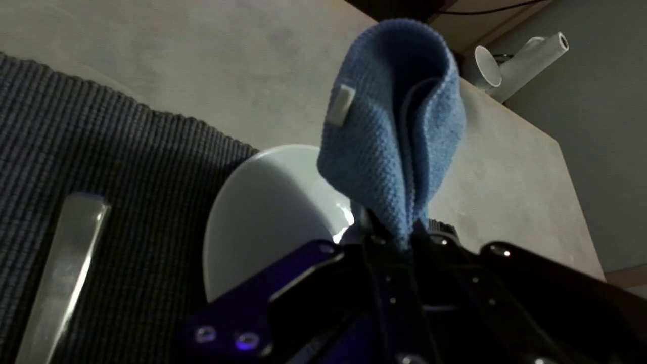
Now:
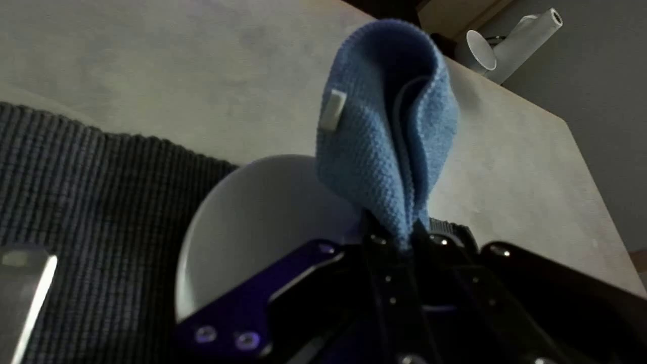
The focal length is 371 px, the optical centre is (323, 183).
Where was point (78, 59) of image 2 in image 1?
[134, 45]
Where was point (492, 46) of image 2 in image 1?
[499, 63]
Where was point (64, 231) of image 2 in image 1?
[117, 187]
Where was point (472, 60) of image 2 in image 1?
[477, 76]
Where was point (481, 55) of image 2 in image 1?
[487, 71]
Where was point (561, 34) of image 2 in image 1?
[567, 58]
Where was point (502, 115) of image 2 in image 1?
[497, 130]
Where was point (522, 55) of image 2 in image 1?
[527, 75]
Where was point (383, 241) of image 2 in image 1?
on the gripper
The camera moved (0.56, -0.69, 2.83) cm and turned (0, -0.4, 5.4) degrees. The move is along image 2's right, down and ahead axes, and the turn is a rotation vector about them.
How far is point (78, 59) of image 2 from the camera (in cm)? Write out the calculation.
In image 1: (134, 45)
Lens distortion: small
Without the rotation = (134, 45) rotated by (0, 0.4, -5.4) degrees = (125, 64)
Parallax in x = 125 - 78 = 47 px
Pixels from centre = 125 - 323 = -198 px
Depth = (focal length * move right - pixels from centre * move ahead) / parallax = (371 * 0.56 - (-198) * 2.83) / 47 = (207.76 - (-560.34)) / 47 = 768.1 / 47 = 16.3 cm
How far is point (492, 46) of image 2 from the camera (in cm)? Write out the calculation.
In image 1: (499, 63)
Lens distortion: small
Without the rotation = (499, 63) rotated by (0, 0.4, -5.4) degrees = (490, 46)
Parallax in x = 490 - 492 = -2 px, too small to triangulate
Depth by eye ~ 149.5 cm
